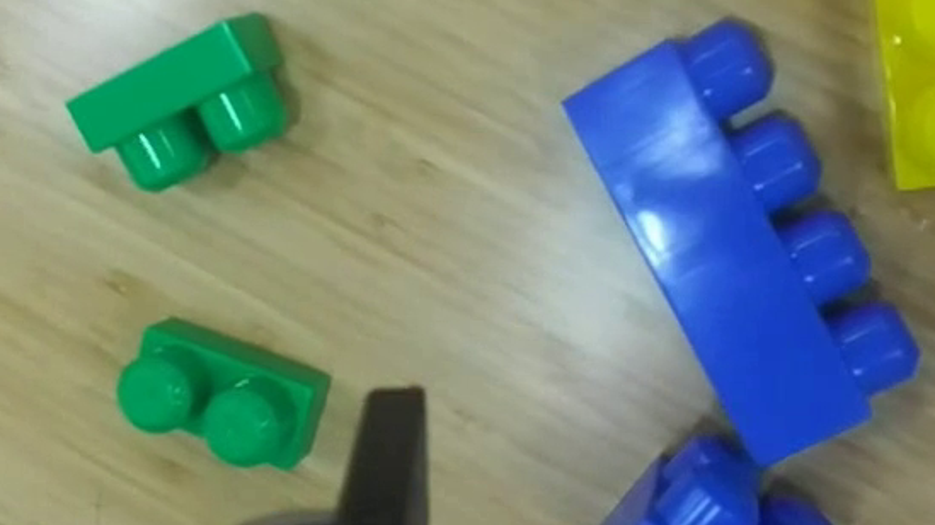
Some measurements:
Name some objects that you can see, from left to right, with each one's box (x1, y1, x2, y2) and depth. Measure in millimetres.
green toy brick: [68, 14, 290, 191], 398 mm
green toy brick: [118, 319, 330, 469], 399 mm
blue toy brick: [564, 20, 918, 464], 371 mm

